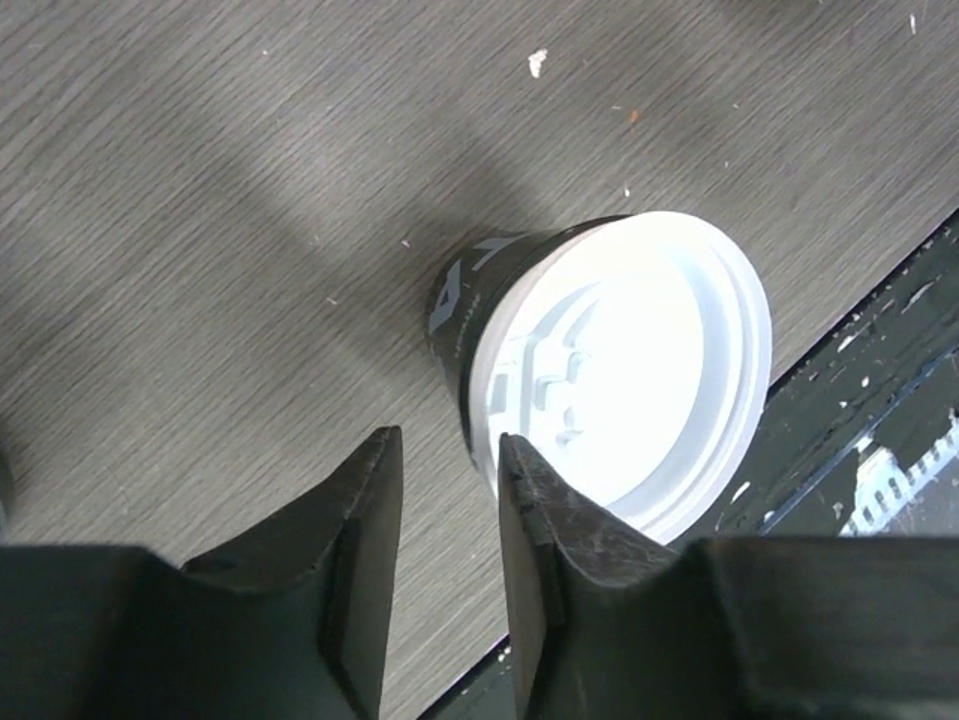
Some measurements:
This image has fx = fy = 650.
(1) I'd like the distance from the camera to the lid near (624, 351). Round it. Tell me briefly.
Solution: Estimated at 16 centimeters.
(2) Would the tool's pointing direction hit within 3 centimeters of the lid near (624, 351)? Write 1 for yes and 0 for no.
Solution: 0
